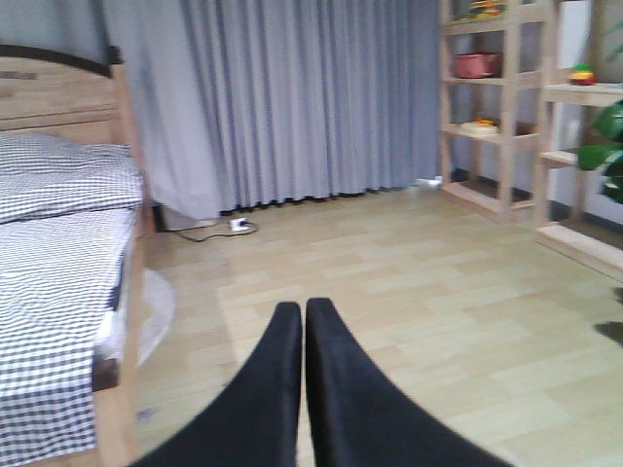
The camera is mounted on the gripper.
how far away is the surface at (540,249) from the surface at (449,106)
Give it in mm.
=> 1229 millimeters.
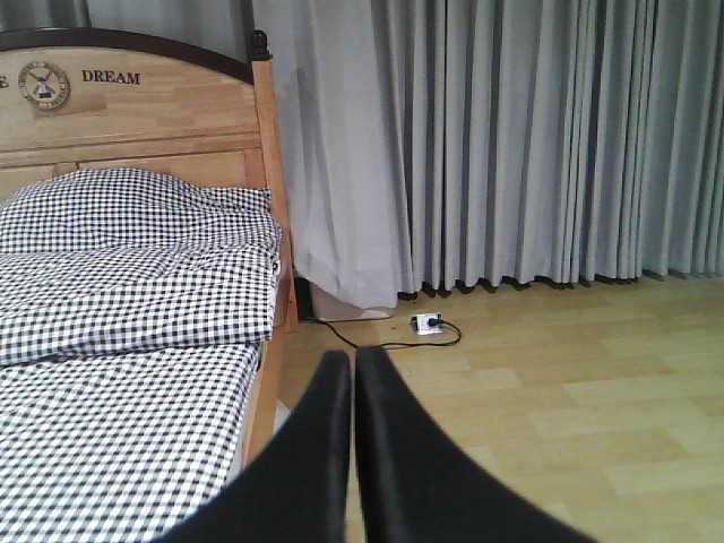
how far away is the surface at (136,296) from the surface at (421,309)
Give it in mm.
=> 1390 millimeters.
